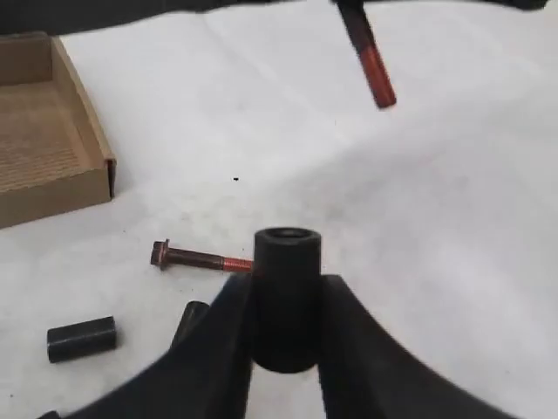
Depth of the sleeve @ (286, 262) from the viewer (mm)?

104 mm, roughly.

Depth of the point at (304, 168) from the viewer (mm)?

373 mm, roughly.

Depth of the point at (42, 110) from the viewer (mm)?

349 mm, roughly.

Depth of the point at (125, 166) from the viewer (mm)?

332 mm, roughly.

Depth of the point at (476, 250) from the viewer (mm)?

353 mm, roughly.

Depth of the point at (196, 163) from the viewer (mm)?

350 mm, roughly.

